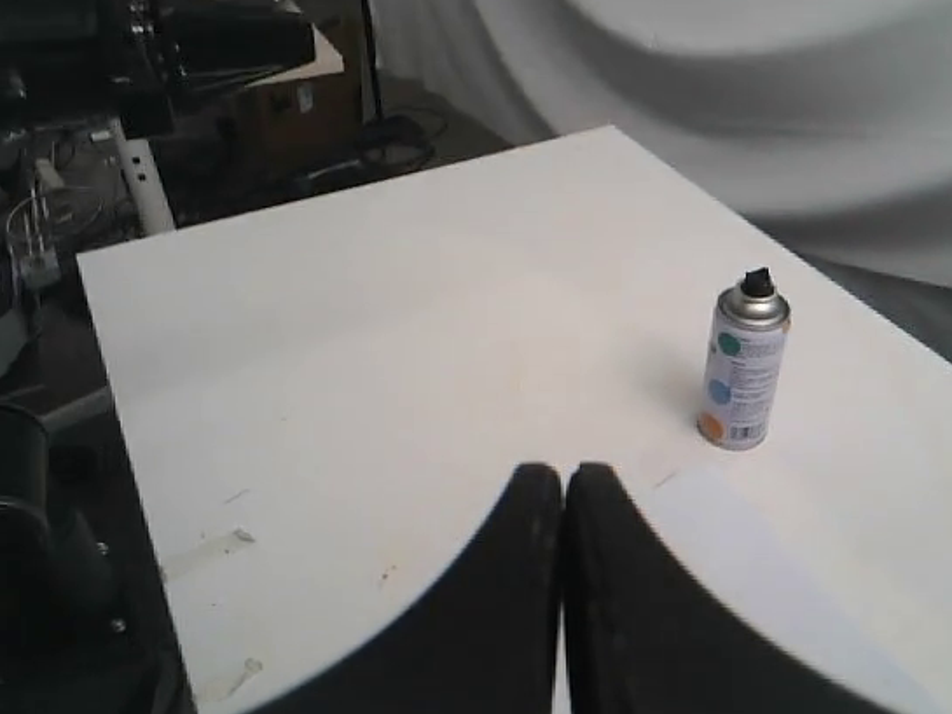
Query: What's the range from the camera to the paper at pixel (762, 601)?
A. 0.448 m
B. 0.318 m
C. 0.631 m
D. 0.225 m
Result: C
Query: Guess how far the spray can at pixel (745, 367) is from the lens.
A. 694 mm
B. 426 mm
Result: A
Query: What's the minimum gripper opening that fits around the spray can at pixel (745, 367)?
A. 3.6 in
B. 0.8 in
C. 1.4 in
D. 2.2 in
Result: D
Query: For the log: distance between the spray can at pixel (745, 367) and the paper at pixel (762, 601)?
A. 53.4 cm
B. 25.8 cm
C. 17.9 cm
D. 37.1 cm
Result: C
